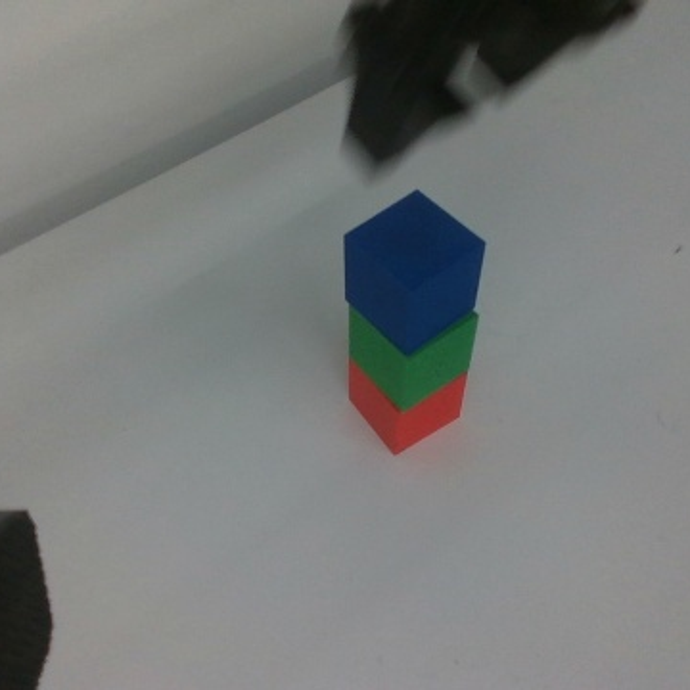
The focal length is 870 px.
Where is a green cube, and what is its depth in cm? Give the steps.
Location: (407, 374)
Endpoints: (354, 358), (468, 362)
Size in the image = √((468 - 354)² + (362 - 358)²) = 114 px
Actual size ≈ 6.4 cm
Depth = focal length × actual size / size in the image = 870 × 6.4 / 114 = 48.8 cm
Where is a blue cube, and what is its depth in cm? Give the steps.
Location: (414, 252)
Endpoints: (362, 224), (464, 315)
Size in the image = √((464 - 362)² + (315 - 224)²) = 137 px
Actual size ≈ 7.1 cm
Depth = focal length × actual size / size in the image = 870 × 7.1 / 137 = 45.1 cm
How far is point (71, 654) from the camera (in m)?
0.45
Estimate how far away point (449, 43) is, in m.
0.27
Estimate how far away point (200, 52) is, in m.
0.67
